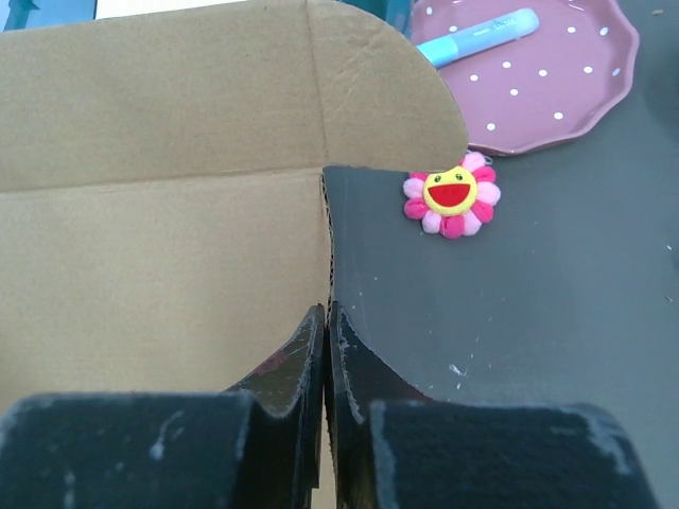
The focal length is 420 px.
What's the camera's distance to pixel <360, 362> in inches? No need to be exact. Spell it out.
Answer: four inches
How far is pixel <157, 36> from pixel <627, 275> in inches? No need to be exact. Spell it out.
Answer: twelve inches
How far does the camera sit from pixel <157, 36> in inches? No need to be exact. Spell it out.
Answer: five inches
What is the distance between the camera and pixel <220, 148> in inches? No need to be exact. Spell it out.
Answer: six inches
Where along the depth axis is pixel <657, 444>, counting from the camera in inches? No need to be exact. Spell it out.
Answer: ten inches
